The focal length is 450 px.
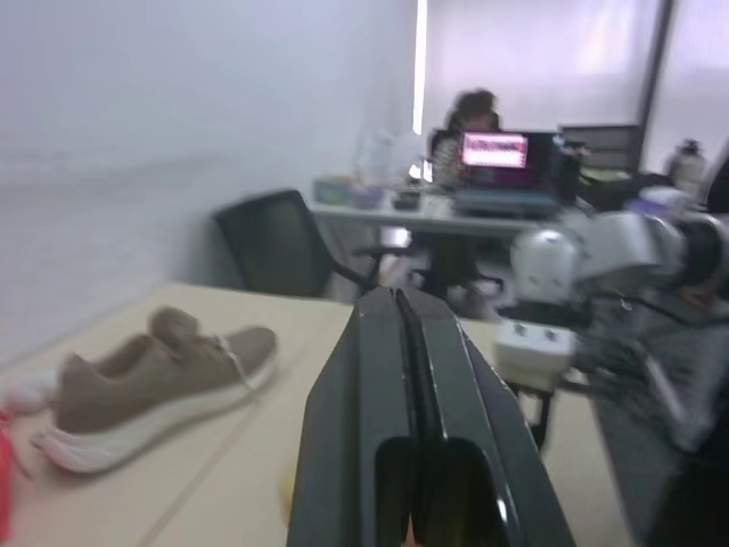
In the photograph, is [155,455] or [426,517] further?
[155,455]

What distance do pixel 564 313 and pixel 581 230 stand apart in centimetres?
6.9

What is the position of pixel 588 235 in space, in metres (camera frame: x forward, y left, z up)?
(0.341, -0.171, 0.031)

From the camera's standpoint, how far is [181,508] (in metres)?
0.393

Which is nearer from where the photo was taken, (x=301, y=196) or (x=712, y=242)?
(x=712, y=242)

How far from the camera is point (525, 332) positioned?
1.012 feet

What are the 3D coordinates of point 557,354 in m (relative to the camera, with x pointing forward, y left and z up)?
(0.291, -0.126, -0.052)

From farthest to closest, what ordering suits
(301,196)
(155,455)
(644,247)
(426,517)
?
1. (301,196)
2. (155,455)
3. (644,247)
4. (426,517)

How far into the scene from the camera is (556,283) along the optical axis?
13.25 inches

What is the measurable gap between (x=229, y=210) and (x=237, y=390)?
1.972 ft

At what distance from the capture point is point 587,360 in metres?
0.315

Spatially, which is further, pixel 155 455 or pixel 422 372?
pixel 155 455

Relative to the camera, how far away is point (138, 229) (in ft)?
2.663

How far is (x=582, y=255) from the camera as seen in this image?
0.337m

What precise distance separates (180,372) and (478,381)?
1.486 feet

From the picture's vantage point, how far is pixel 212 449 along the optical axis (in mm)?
458

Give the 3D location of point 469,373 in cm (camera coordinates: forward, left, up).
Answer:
(6.7, -1.6, -1.5)

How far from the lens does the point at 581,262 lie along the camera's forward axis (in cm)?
33.4

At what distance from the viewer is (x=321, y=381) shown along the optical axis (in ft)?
0.240

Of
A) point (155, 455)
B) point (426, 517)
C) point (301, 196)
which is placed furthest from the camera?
point (301, 196)

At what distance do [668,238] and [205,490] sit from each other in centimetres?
44.1

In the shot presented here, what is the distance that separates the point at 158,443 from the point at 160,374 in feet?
0.240

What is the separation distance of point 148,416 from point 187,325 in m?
0.101
